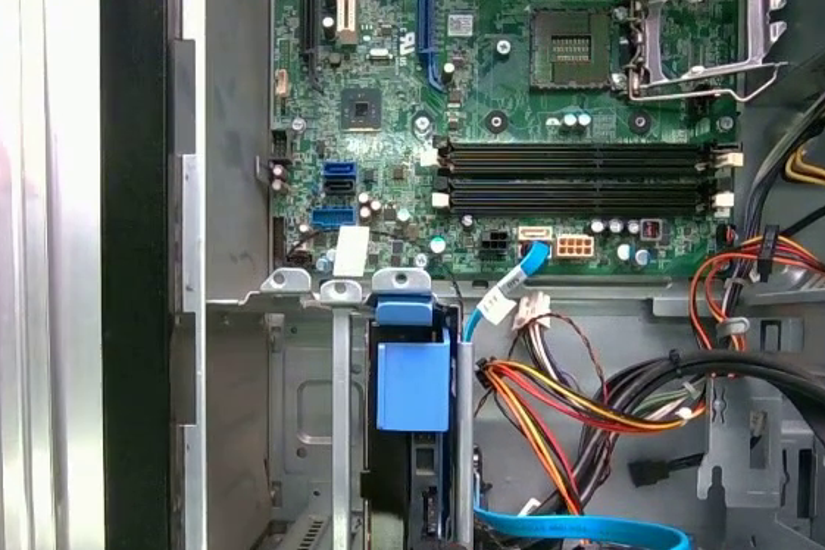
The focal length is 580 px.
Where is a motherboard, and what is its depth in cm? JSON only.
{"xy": [459, 118], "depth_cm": 30.7}
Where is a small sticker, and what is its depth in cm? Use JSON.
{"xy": [459, 22], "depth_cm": 30.6}
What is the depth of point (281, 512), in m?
0.33
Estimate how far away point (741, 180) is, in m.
0.31
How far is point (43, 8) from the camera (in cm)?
33.2
